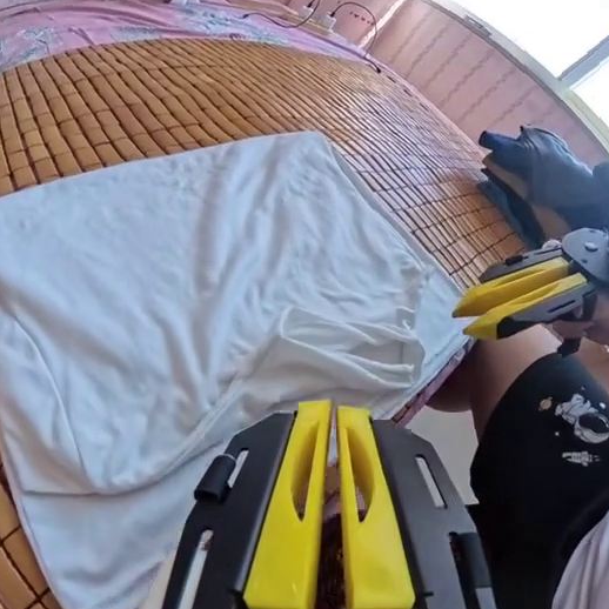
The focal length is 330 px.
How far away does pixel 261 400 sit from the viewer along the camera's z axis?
0.23 meters

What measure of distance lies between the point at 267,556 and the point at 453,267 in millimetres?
475

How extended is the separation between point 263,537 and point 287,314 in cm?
22.5

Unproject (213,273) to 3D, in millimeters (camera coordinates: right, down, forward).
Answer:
(-76, -28, 281)

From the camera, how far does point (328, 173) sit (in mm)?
442

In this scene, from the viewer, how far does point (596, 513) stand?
7.08 inches

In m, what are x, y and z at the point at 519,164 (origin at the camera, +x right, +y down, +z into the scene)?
(0.461, -0.352, 0.642)

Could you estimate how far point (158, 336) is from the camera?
23.2cm

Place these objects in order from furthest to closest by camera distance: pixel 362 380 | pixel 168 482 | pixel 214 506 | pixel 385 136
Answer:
1. pixel 385 136
2. pixel 362 380
3. pixel 168 482
4. pixel 214 506

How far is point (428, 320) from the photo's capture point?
1.189 feet

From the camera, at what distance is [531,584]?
17.0cm

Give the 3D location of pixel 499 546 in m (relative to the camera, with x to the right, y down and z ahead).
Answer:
(0.207, 0.243, 0.243)

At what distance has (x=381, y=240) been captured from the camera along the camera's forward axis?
1.317ft

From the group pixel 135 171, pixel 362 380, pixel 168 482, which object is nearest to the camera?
pixel 168 482

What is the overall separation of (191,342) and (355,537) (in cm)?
20.4

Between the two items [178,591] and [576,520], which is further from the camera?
[576,520]

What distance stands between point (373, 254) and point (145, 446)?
0.30 m

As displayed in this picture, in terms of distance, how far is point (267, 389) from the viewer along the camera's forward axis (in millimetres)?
234

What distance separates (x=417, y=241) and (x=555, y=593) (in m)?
0.43

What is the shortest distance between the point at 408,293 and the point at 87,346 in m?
0.32

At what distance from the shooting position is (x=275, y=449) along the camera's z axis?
0.292 ft

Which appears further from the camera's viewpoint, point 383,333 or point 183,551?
point 383,333

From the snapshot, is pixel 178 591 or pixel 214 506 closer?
pixel 178 591
